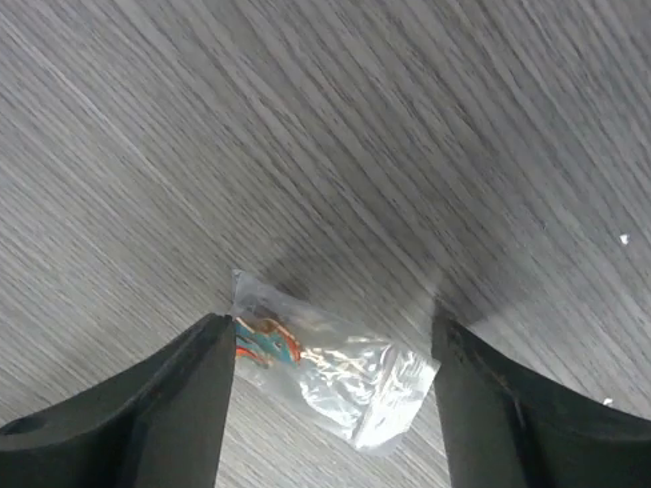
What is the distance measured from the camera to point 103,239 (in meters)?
0.151

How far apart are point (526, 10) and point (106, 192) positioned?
4.45 inches

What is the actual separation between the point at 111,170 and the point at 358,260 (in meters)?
0.070

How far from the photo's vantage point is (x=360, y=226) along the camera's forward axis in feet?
0.455

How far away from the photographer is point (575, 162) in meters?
0.124

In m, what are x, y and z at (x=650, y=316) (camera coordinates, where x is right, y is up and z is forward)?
(0.089, -0.020, 0.139)

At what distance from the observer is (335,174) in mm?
133

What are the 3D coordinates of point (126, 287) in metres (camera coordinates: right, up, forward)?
(-0.060, -0.013, 0.158)

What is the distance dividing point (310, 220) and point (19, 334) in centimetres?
10.7

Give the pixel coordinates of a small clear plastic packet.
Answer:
(340, 372)

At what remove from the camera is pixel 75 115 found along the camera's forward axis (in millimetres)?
135

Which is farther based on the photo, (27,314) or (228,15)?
(27,314)

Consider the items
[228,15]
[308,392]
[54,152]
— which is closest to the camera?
[228,15]

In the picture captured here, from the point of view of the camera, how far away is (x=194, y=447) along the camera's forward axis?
4.23 inches

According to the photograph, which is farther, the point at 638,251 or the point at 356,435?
the point at 356,435

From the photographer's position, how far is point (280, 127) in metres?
0.130

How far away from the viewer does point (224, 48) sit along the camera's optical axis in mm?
123

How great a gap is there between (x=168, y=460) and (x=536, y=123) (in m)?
0.106
